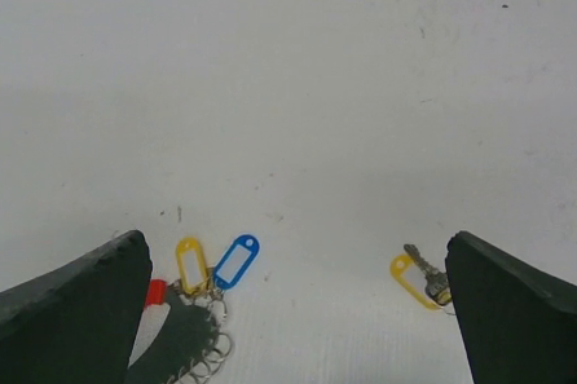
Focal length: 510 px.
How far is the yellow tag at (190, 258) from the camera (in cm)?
42.8
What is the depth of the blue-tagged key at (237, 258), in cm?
40.3
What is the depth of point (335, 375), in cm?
36.0
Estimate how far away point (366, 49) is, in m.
0.448
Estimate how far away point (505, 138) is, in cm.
39.3
